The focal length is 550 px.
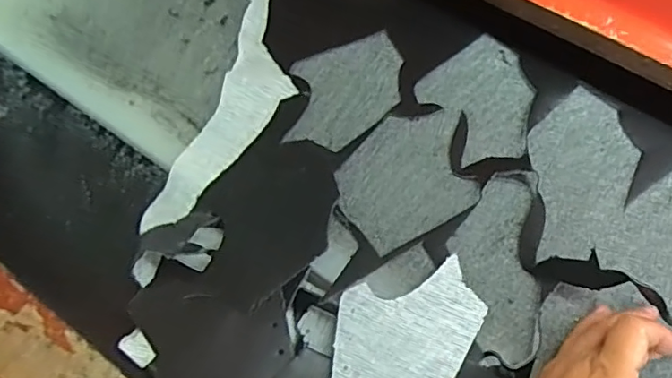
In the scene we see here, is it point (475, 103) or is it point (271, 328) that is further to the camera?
point (475, 103)

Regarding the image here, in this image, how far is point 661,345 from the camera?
0.30 metres

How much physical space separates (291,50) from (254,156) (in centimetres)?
13.7

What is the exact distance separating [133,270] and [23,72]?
0.916 ft

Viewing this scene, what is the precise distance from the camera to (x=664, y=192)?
1.321ft

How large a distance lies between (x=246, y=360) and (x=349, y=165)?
171 millimetres

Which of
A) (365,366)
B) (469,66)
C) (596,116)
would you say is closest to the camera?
(365,366)

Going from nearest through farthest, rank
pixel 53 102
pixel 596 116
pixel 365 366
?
pixel 365 366, pixel 596 116, pixel 53 102

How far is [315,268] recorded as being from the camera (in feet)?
1.42

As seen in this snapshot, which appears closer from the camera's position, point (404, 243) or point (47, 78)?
point (404, 243)

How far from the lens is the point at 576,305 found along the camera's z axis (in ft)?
1.24

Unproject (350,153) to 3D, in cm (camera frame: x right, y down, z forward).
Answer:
(1.6, -3.0, 47.2)

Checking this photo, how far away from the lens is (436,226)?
16.92 inches

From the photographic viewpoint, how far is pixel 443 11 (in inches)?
21.97

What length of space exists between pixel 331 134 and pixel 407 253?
0.423ft

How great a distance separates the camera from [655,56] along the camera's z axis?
1.277 feet

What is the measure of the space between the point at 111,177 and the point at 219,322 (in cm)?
19.1

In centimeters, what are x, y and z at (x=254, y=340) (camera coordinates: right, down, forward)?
(-5.6, 11.3, 42.2)

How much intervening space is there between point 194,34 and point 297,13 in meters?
0.11

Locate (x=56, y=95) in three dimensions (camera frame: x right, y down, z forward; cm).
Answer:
(-26.1, -9.0, 60.0)

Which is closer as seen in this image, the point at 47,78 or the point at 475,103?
the point at 475,103

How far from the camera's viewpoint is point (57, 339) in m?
0.46

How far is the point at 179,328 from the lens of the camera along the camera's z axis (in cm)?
43.0
